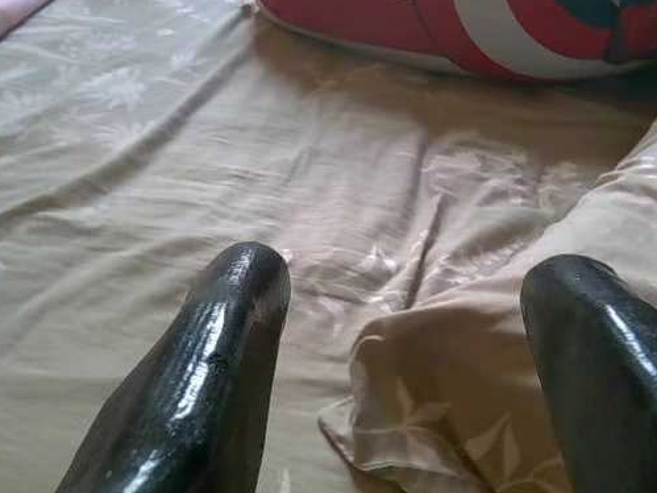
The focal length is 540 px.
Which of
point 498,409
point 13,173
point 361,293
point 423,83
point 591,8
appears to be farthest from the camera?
point 423,83

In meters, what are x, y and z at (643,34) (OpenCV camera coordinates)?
(0.382, -0.257, 0.616)

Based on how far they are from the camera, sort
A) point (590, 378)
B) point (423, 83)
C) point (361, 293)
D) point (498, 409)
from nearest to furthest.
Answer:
1. point (590, 378)
2. point (498, 409)
3. point (361, 293)
4. point (423, 83)

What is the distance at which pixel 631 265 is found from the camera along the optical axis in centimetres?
33.0

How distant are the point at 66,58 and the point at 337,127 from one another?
0.35 meters

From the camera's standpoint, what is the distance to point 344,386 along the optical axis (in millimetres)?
372

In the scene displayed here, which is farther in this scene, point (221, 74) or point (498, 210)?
point (221, 74)

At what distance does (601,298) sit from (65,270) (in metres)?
0.43

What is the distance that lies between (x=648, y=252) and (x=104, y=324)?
386 millimetres

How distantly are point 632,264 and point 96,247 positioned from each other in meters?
0.41

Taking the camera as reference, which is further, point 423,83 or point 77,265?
point 423,83

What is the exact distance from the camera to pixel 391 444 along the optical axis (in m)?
0.32

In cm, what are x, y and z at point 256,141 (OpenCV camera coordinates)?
(-7.7, -11.2, 58.0)

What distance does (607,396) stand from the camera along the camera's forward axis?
2.74 inches

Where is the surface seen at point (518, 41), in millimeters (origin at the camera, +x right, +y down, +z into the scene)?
(229, -248, 628)

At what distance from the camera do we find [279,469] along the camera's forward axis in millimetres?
327

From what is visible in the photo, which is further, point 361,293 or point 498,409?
point 361,293

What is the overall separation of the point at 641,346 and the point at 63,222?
0.48 meters

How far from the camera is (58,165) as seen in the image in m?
0.52

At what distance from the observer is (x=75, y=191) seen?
498 mm

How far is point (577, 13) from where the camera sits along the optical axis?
59.7 centimetres

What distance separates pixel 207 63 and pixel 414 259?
40.3cm

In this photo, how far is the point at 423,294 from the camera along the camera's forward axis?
0.44 metres
